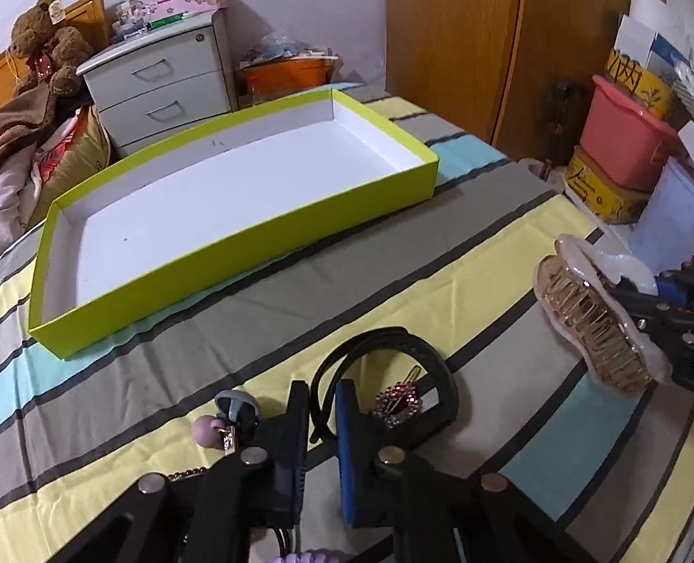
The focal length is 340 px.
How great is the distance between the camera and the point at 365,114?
0.829 feet

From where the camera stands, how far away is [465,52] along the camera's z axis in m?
0.637

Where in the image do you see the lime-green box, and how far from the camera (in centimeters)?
(239, 212), 21.6 centimeters

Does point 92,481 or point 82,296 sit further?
point 82,296

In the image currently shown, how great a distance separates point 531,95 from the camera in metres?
0.582

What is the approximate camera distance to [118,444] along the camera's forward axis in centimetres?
12.3

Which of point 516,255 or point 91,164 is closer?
point 516,255

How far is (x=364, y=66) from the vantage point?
1213 millimetres

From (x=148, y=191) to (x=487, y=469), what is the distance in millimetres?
302

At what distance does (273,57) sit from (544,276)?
1218mm

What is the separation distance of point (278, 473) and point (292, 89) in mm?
1201

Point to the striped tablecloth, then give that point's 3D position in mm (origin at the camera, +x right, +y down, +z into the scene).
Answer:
[461,256], at (70, -16, 195)

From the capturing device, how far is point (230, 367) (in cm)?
15.2

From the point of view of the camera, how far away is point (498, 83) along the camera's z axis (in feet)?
1.880

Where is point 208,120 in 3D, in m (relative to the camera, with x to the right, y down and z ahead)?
(-0.388, -0.475, 0.824)

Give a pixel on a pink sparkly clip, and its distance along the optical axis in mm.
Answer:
(399, 404), 139 mm

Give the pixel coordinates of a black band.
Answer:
(399, 340)

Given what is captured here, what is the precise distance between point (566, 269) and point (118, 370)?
23.1 cm

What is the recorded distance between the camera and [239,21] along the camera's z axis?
0.917 meters

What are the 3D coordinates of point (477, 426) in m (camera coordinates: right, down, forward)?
(0.061, 0.065, 0.135)

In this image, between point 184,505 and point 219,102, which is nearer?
point 184,505
